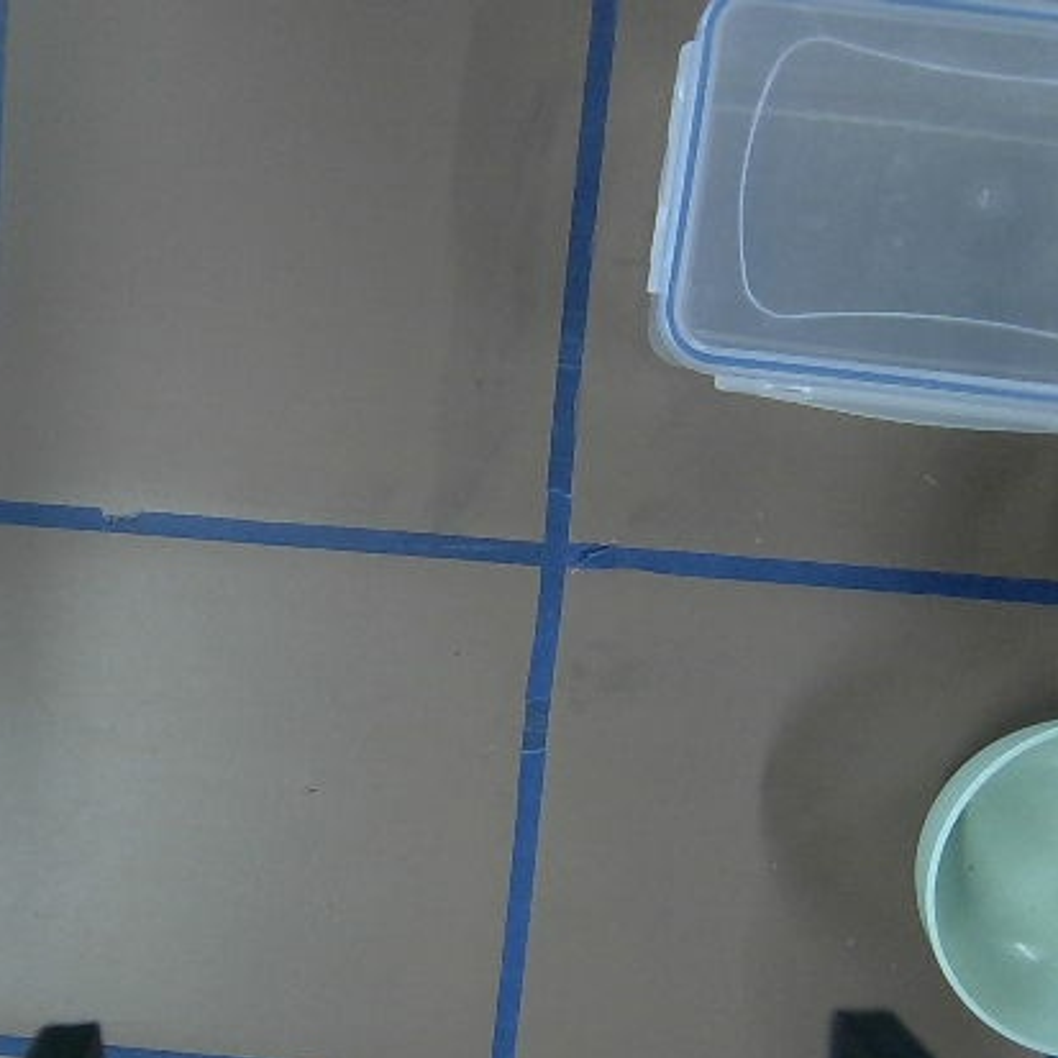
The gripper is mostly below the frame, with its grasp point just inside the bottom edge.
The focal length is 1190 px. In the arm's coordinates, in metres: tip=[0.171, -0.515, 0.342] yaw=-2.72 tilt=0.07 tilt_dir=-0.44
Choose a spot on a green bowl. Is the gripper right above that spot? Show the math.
Green bowl: at (1051, 846)
Spot straight below the gripper: (438, 702)
Error right in the image: about 0.253 m
Error up in the image: about -0.065 m
Image right, in the arm's axes = (cos(yaw), sin(yaw)) = (cos(-2.72), sin(-2.72)) = (-0.912, -0.409)
Image up, in the arm's axes = (-sin(yaw), cos(yaw)) = (0.409, -0.912)
Move = error right * image right + error up * image up = 0.253 * (-0.912, -0.409) + (-0.065) * (0.409, -0.912) = (-0.257, -0.044) m
New position = tip + move = (0.171, -0.515) + (-0.257, -0.044) = (-0.086, -0.559) m
Length of the move = sqrt((-0.257)^2 + (-0.044)^2) = 0.261 m
Lined up (within 0.02 m)? 0.261 >= 0.02, so no
